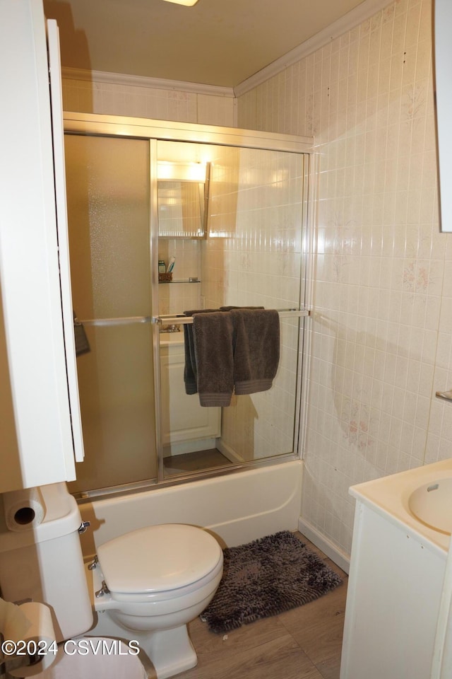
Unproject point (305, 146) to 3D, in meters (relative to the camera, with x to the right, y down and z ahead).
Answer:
(0.36, -0.88, 2.07)

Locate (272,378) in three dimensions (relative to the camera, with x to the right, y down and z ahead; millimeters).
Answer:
(225, 185, 2182)

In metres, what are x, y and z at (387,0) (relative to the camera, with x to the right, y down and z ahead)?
(0.56, -1.17, 1.58)

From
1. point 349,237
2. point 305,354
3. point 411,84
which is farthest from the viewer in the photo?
point 305,354

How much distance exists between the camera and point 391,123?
1634 mm

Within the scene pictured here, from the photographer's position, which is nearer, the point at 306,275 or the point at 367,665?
the point at 367,665

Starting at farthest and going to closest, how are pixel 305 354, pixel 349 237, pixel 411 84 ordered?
pixel 305 354
pixel 349 237
pixel 411 84

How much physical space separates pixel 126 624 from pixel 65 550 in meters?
0.48

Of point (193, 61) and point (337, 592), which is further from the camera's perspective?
point (193, 61)

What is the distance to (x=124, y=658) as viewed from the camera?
109cm

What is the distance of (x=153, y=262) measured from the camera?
1.84 meters

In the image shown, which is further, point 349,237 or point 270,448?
point 270,448

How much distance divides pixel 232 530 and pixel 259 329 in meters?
0.97

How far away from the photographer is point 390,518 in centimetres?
109

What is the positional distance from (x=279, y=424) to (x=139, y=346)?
0.86 metres

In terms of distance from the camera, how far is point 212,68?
2.36 metres

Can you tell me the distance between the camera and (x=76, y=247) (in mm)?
1750

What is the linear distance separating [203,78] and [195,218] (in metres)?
0.98

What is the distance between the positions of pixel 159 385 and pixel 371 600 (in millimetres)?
1122

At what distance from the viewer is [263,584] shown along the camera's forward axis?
1927 mm

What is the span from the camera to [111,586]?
138 cm

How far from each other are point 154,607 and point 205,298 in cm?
122

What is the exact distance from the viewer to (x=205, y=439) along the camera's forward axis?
2.21 m
